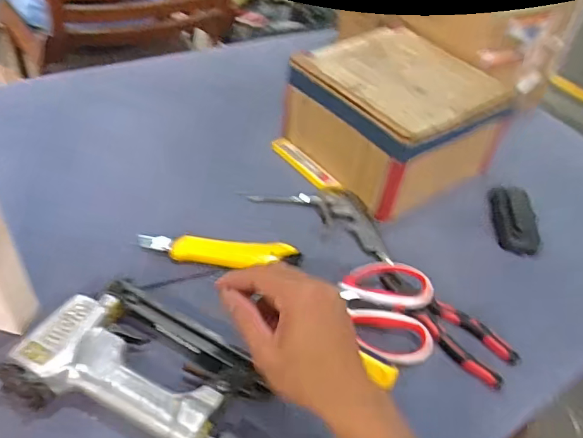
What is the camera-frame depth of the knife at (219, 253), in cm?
53.7
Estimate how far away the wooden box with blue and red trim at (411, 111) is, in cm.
66.0
